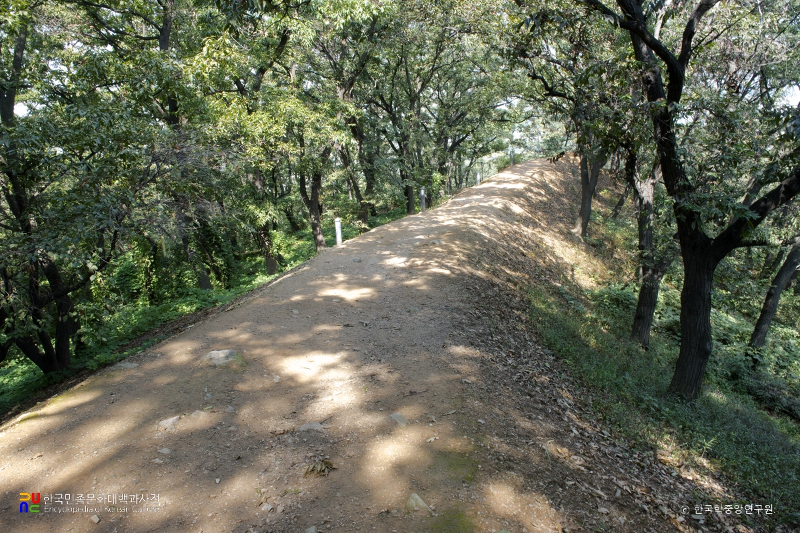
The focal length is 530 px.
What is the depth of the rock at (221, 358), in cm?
560.0
